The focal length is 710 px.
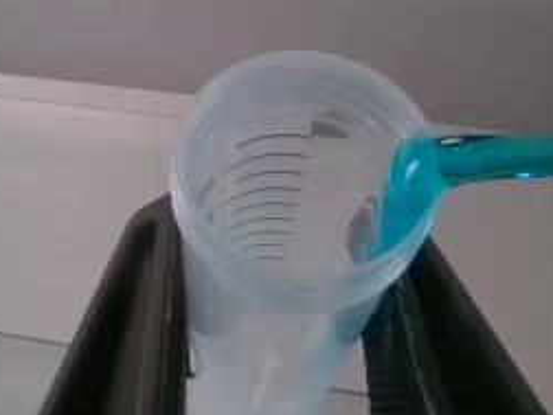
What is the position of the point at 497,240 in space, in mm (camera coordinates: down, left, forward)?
(40, -253, 853)

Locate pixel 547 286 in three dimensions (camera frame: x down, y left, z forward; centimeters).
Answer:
(9.6, -32.2, 88.3)

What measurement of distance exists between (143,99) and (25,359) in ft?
1.62

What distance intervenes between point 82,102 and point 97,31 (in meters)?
0.25

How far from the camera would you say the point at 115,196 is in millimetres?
868

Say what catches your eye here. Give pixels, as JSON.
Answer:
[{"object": "tube", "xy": [277, 253]}]

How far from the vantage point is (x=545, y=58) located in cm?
99.1

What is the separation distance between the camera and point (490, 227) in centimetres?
84.2

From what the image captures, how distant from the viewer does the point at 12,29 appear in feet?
3.35

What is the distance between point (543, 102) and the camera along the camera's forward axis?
102.0cm

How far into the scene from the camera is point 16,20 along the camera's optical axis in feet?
3.32

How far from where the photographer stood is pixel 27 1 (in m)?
0.99

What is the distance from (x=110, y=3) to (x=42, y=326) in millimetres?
485

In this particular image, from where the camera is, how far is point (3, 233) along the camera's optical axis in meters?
0.93

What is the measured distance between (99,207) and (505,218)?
18.99 inches
